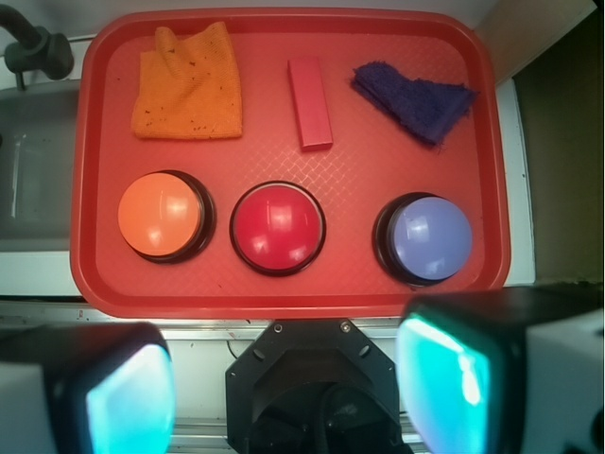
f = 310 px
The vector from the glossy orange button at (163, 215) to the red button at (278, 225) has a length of 3.8 inches.
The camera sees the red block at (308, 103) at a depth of 11.1 inches.
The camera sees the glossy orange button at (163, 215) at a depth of 10.1 inches.
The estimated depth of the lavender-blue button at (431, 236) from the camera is 10.2 inches.
